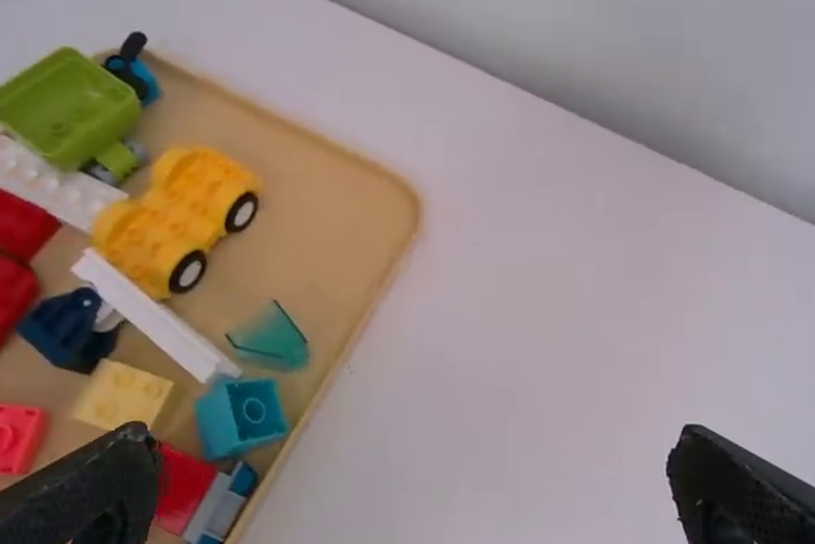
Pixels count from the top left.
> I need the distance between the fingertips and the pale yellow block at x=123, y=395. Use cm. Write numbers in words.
twenty-three centimetres
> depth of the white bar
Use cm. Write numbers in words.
twenty-six centimetres
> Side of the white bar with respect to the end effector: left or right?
left
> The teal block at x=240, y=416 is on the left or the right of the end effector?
left
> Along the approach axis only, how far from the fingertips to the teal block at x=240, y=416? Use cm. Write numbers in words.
fourteen centimetres
